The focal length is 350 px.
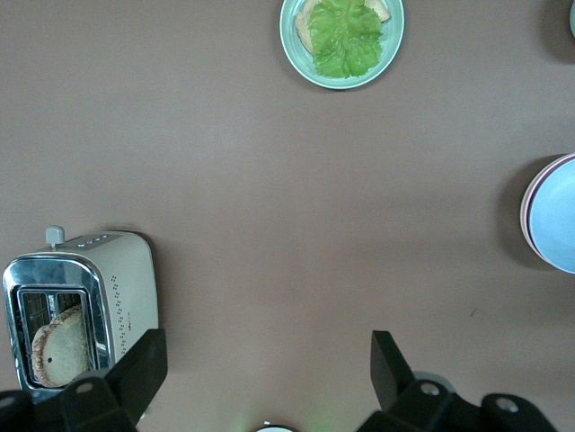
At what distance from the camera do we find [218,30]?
58.7 centimetres

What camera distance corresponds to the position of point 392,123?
60.0 cm

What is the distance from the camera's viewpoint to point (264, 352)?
68.8 cm

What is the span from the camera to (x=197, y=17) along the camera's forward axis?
0.585 m

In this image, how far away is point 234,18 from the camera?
58.3 centimetres

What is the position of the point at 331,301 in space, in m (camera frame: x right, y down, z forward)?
(0.077, 0.156, 0.663)

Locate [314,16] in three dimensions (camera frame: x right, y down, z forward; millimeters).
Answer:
(37, -317, 540)

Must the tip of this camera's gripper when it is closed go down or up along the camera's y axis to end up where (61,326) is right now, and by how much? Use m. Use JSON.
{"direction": "down", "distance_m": 0.091}

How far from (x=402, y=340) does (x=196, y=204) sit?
18.52 inches

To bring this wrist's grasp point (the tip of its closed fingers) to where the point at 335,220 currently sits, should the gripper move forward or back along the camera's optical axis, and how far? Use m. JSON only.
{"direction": "forward", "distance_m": 0.470}

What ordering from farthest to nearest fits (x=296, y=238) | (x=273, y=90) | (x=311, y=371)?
(x=311, y=371), (x=296, y=238), (x=273, y=90)

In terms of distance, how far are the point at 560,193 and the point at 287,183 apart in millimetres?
465

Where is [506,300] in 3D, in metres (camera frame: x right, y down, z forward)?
(0.404, 0.150, 0.646)

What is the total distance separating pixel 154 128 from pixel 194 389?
0.521 meters

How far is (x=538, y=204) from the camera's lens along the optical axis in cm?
57.9

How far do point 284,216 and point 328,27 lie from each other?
31.8 centimetres

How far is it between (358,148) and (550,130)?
0.326 meters

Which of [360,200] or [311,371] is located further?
[311,371]

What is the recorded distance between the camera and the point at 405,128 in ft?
1.969

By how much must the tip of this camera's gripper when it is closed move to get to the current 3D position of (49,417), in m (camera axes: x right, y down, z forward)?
(-0.060, -0.005, -0.064)

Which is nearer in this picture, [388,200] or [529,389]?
[388,200]

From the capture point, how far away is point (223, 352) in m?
0.693

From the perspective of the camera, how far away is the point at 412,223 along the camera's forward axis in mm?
629

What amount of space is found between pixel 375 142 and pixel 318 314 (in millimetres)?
335

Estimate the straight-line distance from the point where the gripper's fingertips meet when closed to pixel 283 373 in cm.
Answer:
58.4

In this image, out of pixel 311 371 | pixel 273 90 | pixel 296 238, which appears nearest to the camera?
pixel 273 90
